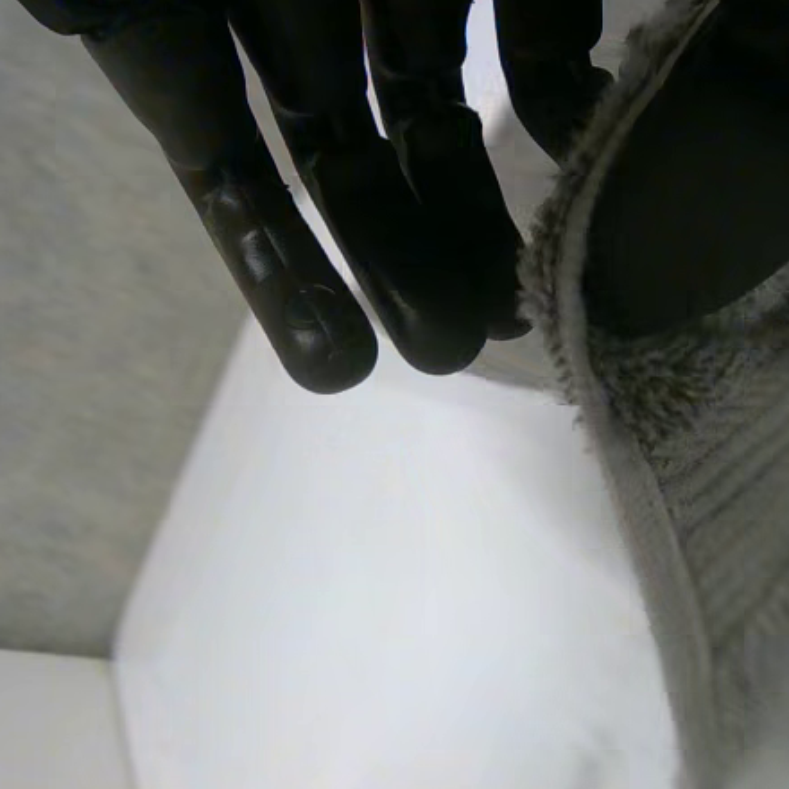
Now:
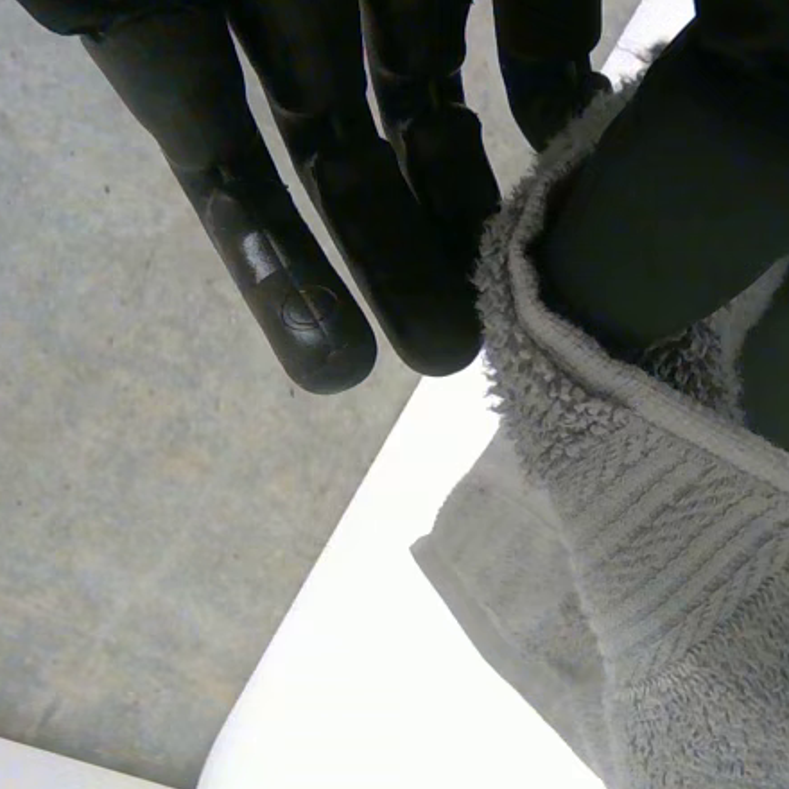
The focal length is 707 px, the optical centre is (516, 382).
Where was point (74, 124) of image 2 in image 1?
out of view
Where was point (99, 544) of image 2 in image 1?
out of view
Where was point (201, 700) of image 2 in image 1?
[103, 578]
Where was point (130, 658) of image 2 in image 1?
[18, 550]
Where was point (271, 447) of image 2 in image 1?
[132, 326]
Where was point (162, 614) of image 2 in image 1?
[44, 503]
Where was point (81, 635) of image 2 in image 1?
out of view
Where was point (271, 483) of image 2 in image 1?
[139, 363]
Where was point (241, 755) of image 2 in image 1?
[153, 620]
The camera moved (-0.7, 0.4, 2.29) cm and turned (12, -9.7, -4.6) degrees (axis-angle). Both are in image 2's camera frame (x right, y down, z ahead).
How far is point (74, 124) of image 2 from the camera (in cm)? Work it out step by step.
Match in image 1: out of view, so can't triangulate
Estimated depth ≈ 57.7 cm
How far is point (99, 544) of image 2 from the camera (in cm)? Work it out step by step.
Match in image 1: out of view, so can't triangulate
Estimated depth ≈ 60.2 cm
